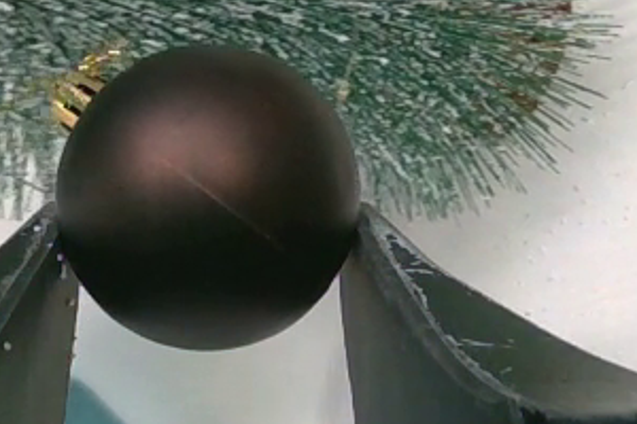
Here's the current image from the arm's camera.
What's the minimum gripper opening that fits around the dark bauble? No need to be exact. 5 centimeters
